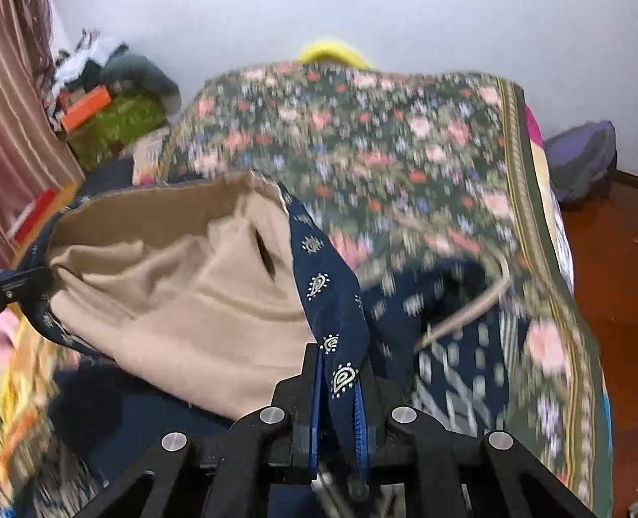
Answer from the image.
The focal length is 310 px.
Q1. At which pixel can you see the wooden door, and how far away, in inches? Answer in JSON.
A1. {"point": null, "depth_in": null}

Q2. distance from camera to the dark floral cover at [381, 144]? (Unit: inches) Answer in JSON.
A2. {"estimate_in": 20.0}

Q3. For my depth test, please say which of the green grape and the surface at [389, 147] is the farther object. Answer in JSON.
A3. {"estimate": null}

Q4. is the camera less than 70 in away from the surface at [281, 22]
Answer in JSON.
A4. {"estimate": true}

